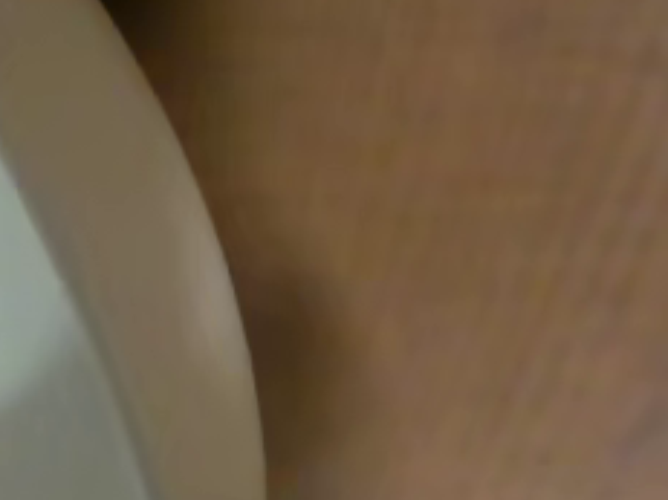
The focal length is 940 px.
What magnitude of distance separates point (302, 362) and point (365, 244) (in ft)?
0.074

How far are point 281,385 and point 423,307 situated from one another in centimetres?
2.7

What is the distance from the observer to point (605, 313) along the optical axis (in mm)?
121

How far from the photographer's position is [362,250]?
13.0 centimetres

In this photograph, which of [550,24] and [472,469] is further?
[472,469]

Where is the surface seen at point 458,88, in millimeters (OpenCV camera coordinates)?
(15, -20, 117)

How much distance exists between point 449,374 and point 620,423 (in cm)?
2.2

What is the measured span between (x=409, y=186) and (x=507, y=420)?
35 millimetres

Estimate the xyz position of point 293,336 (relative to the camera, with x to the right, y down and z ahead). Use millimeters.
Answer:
(-6, 13, 139)

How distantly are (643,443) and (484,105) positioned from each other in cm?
4.8

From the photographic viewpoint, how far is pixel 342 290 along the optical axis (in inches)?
5.25

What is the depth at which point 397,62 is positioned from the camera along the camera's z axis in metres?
0.118

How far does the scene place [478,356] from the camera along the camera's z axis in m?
0.130

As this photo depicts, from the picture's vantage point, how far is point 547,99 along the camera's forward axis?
11.3 centimetres

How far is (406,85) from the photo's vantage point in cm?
11.8

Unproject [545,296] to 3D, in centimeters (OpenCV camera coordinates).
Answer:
(2.6, 0.6, 12.3)

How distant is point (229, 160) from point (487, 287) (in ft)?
0.127

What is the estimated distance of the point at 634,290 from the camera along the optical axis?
0.390 feet

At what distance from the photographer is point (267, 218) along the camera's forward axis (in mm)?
133

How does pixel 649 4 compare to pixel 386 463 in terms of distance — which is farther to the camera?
pixel 386 463
